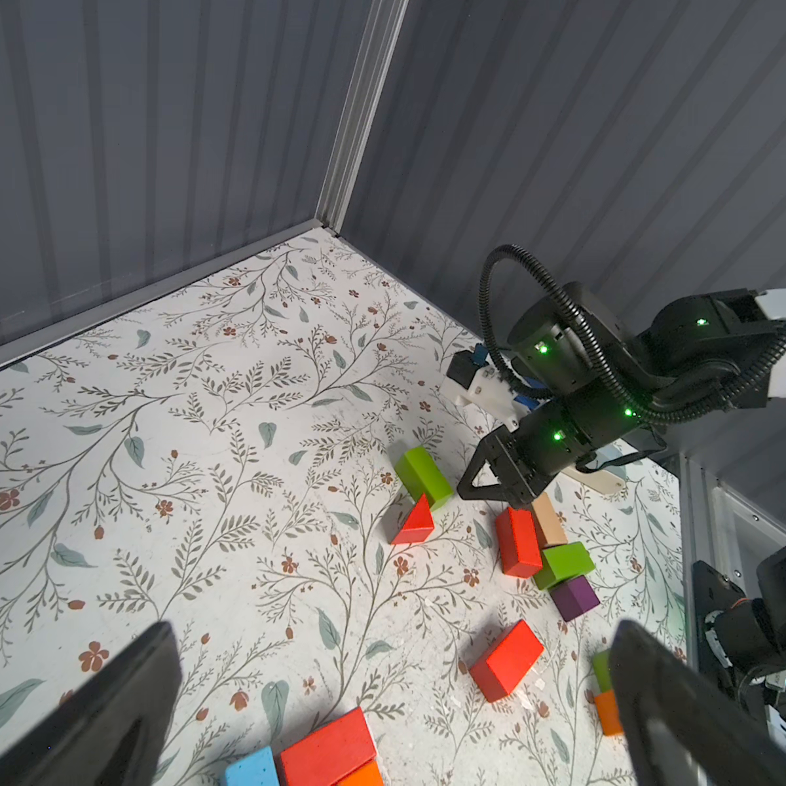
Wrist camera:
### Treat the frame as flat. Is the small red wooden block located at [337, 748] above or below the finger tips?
Below.

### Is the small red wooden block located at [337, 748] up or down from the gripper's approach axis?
Down.

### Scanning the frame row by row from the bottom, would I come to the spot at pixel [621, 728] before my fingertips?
Yes.

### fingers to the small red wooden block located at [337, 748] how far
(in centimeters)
25.5 cm.

